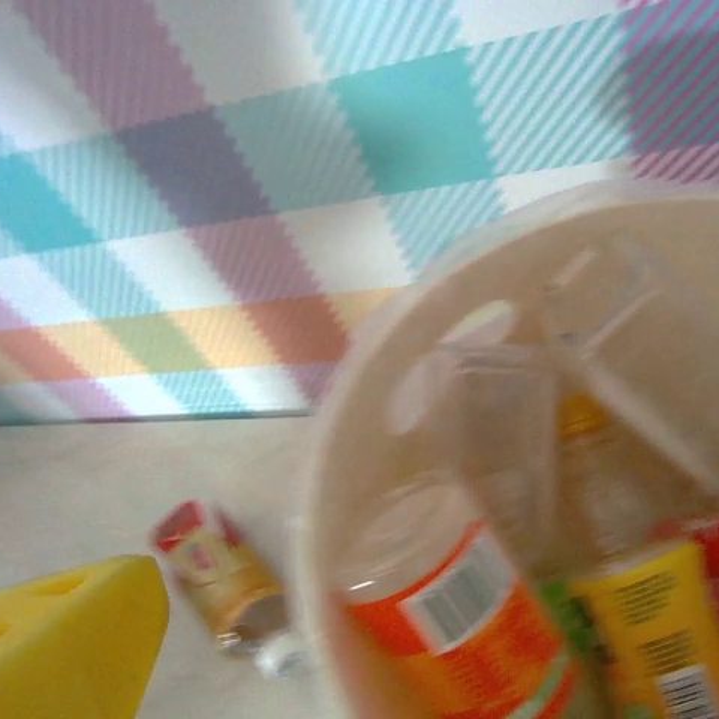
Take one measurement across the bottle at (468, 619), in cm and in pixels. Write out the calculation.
Physical span ≈ 5.1 cm
Edge pixels: (397, 666), (526, 582)
Apparent span = √((526 − 397)² + (666 − 582)²) = 154 px
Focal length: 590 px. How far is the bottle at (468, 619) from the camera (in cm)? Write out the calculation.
Distance = focal length × physical span ÷ apparent span = 590 × 5.1 ÷ 154 = 19.5 cm
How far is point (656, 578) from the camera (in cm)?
24.6
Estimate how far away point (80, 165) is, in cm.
44.1
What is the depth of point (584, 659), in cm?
26.0
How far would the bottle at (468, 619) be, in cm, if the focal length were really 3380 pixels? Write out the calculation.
Distance = focal length × physical span ÷ apparent span = 3380 × 5.1 ÷ 154 = 111.9 cm
